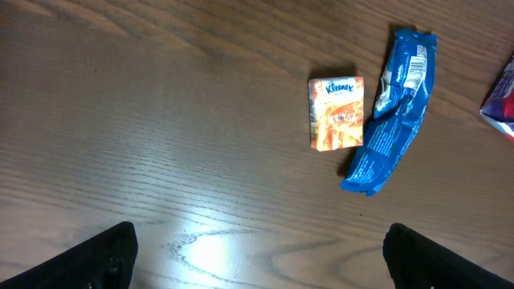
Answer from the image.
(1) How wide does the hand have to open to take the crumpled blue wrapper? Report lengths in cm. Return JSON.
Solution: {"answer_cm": 5.3}
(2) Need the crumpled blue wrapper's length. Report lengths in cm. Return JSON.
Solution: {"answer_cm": 19.2}
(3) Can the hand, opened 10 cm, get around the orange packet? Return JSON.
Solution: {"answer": true}
